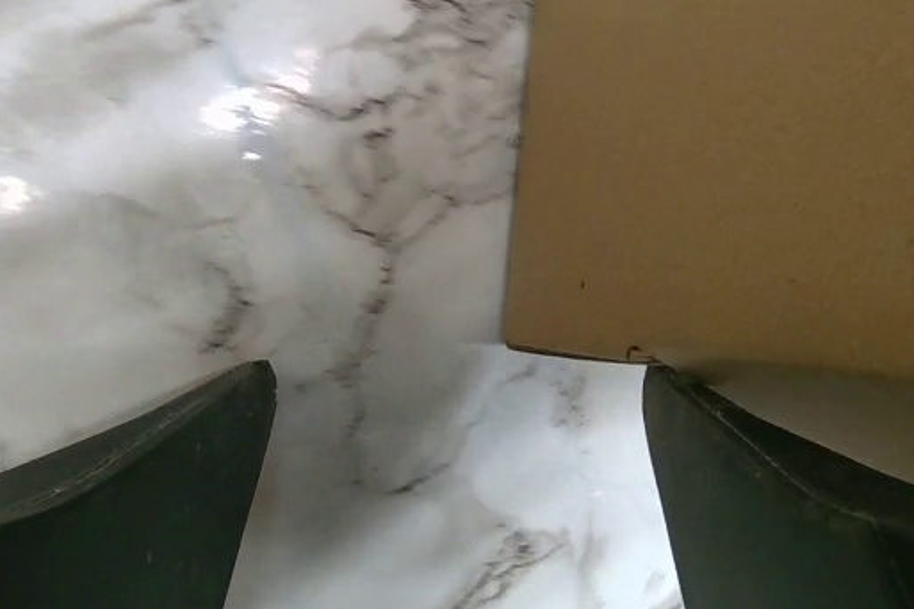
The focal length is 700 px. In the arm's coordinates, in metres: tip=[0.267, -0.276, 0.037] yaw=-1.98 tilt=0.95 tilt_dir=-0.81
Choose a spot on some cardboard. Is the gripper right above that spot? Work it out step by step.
Cardboard: pixel (784, 150)
Spot straight below the gripper: (409, 368)
Error right in the picture ≈ 0.035 m
Error up in the picture ≈ 0.043 m
Picture right, in the arm's axes = (cos(yaw), sin(yaw)) = (cos(-1.98), sin(-1.98)) = (-0.398, -0.917)
Picture up, in the arm's axes = (-sin(yaw), cos(yaw)) = (0.917, -0.398)
Move = error right × picture right + error up × picture up = 0.035 × (-0.398, -0.917) + 0.043 × (0.917, -0.398) = (0.026, -0.049) m
Target = tip + move = (0.267, -0.276) + (0.026, -0.049) = (0.293, -0.325) m
Length of the move = √(0.026² + (-0.049)²) = 0.055 m
Lined up (within 0.02 m)? 0.055 ≥ 0.02, so no
